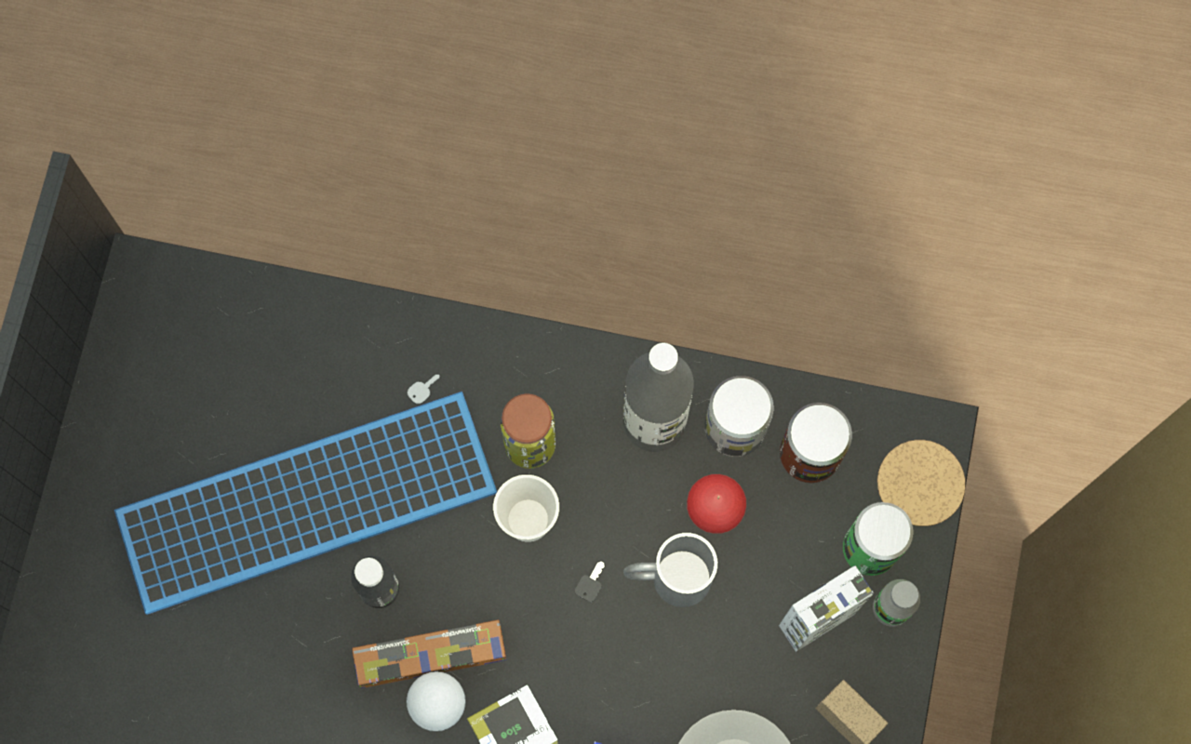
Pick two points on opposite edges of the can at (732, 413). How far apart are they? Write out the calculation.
Real size ≈ 7.2 cm
Edge pixels: (709, 406), (768, 426)
Size in pixels = sqrt((768 - 709)^2 + (426 - 406)^2) = 62 px
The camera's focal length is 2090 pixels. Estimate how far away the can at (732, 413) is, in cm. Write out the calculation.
Distance from the camera = focal length * real size / size in pixels = 2090 * 7.2 / 62 = 242.7 cm
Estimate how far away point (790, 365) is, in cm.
331.4
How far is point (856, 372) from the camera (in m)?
3.31
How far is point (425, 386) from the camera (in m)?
2.52
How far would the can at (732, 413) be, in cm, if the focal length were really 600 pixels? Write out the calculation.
Distance from the camera = focal length * real size / size in pixels = 600 * 7.2 / 62 = 69.7 cm
